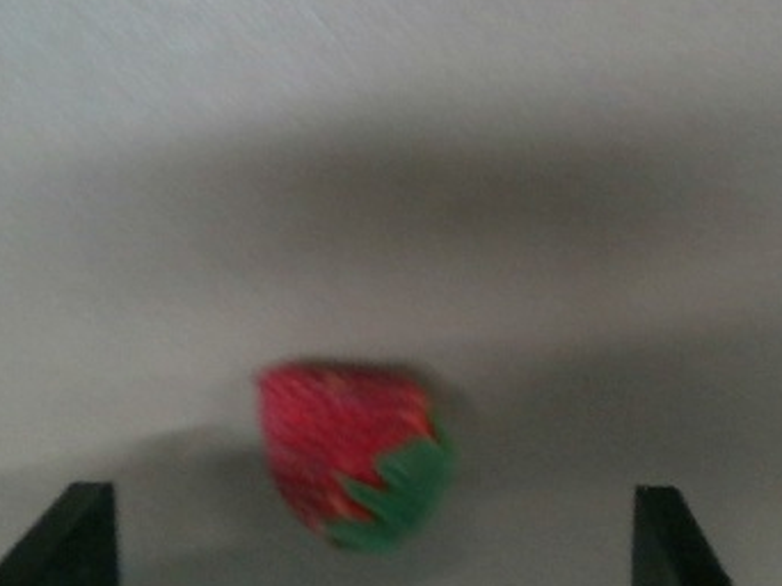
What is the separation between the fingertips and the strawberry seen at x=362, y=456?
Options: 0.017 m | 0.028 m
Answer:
0.017 m
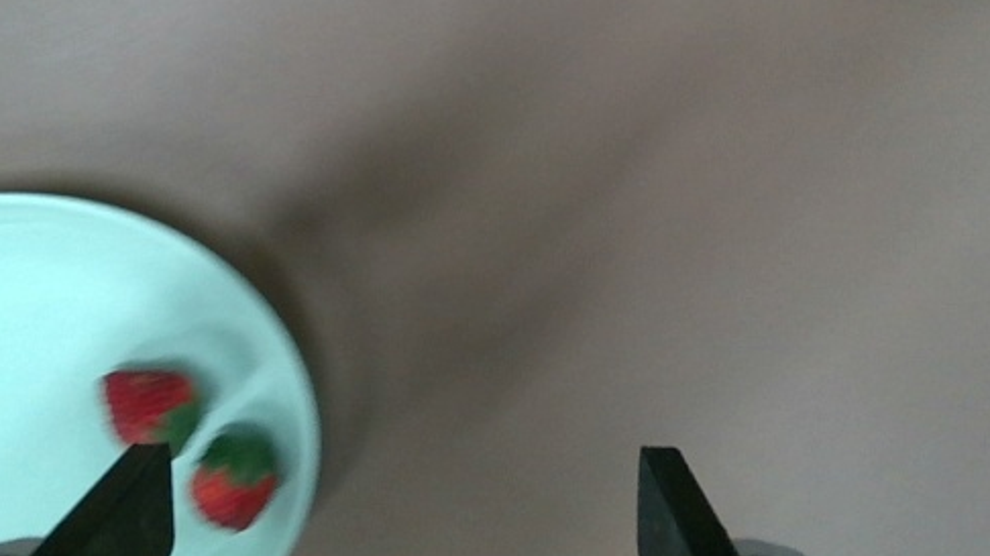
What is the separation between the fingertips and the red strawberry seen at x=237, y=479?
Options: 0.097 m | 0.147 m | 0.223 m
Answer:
0.147 m
